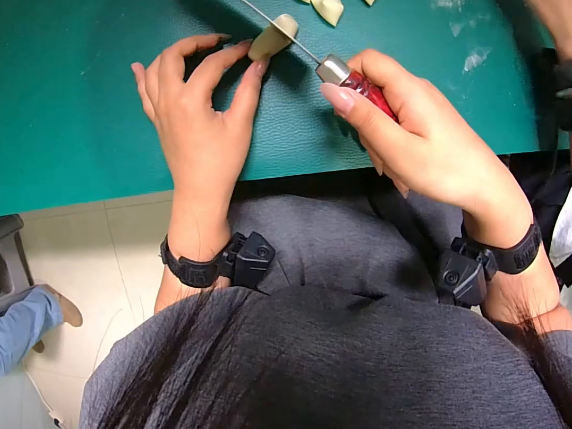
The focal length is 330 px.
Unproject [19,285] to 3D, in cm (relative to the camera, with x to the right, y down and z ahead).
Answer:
(-105.3, 30.1, 96.1)

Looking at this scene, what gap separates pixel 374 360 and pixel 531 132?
300mm

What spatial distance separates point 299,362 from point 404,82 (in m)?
0.185

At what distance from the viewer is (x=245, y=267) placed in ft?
0.975

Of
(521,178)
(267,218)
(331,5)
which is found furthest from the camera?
(521,178)

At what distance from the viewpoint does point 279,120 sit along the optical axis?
28.3cm

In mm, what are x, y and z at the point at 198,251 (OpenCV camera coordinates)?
(-76, 33, 280)

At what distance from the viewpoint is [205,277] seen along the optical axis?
29.6cm

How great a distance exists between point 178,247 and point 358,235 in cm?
18.3

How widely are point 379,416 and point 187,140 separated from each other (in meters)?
0.227

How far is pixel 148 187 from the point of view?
0.945 feet

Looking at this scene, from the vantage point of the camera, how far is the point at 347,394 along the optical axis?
0.575 ft

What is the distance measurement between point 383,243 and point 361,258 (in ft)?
0.098

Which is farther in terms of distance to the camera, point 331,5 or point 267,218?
point 267,218

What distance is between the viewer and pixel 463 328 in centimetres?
20.1

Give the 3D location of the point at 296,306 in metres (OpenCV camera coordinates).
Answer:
(0.008, 0.068, 0.236)

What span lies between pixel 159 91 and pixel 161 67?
20 mm

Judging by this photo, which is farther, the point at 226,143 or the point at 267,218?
the point at 267,218

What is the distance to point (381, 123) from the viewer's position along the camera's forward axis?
0.595 ft

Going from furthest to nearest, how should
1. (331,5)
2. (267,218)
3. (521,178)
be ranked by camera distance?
(521,178)
(267,218)
(331,5)

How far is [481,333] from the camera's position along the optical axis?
7.59 inches

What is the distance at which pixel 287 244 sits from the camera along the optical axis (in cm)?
36.6
